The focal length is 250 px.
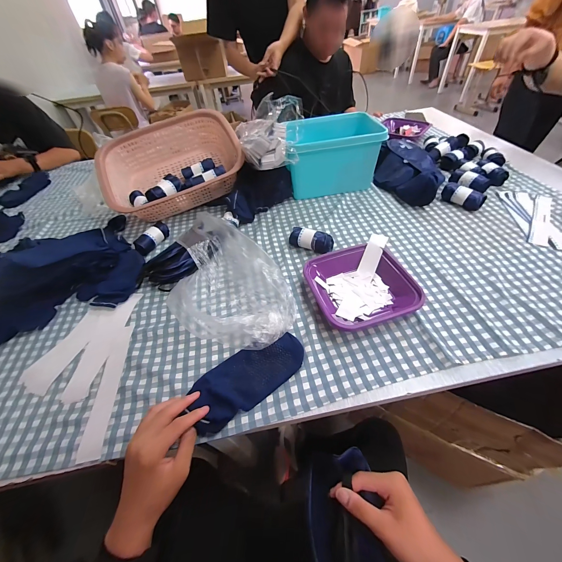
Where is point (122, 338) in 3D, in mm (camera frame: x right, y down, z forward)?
(-297, 107, 468)

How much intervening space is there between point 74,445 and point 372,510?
410mm

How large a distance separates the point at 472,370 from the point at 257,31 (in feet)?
5.56

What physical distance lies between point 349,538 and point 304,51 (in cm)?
159.5

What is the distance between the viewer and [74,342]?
475mm

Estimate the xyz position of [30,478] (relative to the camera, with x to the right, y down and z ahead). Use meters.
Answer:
(-0.340, 0.268, 0.339)

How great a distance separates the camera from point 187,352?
0.45 meters

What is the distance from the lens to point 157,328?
483 mm

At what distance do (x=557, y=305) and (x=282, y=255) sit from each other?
521 mm

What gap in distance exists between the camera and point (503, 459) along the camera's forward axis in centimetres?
65.1

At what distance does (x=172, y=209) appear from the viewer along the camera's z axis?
70.3cm

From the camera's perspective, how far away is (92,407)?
15.42 inches

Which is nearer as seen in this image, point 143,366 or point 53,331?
point 143,366

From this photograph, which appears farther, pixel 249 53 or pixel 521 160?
pixel 249 53

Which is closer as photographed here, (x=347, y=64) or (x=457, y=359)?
(x=457, y=359)

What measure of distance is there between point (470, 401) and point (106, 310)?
83.1 centimetres

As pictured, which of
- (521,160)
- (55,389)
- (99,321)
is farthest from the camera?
(521,160)

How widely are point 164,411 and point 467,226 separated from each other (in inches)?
29.16

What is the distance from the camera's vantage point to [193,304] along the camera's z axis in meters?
0.51

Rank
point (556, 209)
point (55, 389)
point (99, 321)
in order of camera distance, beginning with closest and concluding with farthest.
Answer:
point (55, 389)
point (99, 321)
point (556, 209)

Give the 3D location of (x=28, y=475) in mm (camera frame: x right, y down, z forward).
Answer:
(-345, 266, 341)

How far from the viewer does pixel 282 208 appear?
0.73 m

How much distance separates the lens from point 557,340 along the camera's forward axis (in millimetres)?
401
